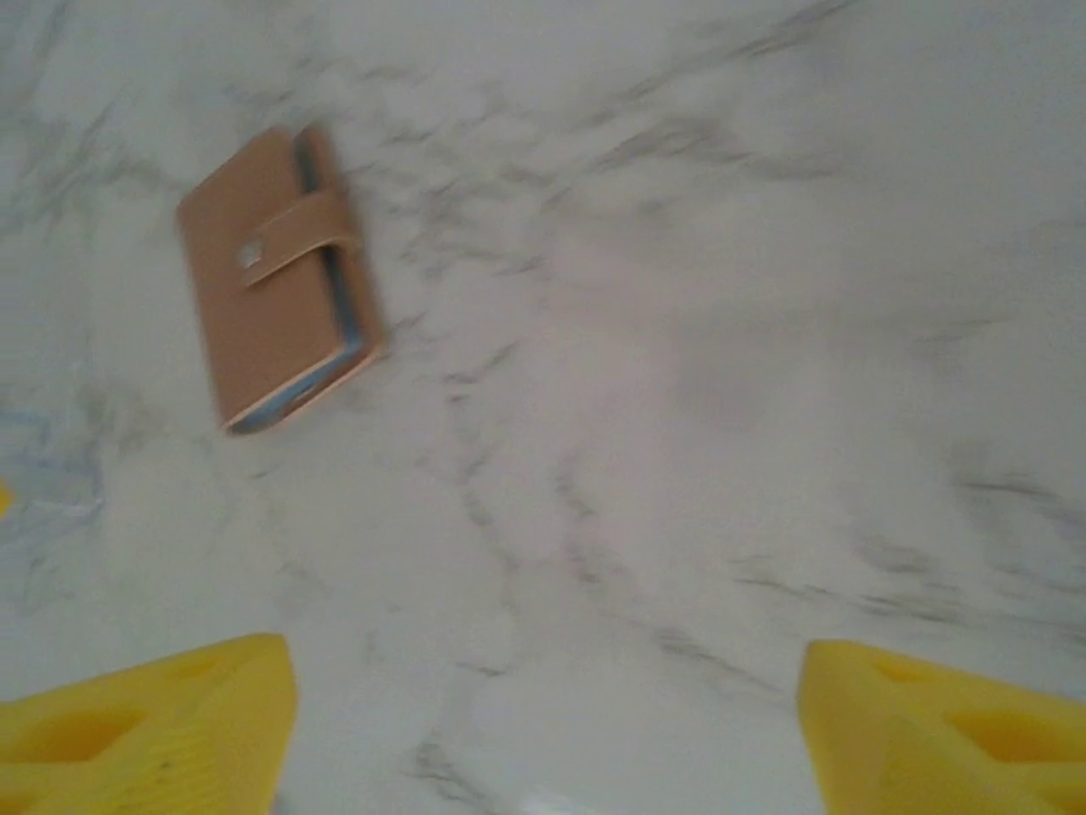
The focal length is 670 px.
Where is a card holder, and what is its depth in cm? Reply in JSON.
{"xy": [280, 272], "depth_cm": 24.3}
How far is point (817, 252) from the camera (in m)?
0.166
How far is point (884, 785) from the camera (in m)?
0.071
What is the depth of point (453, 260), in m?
0.226
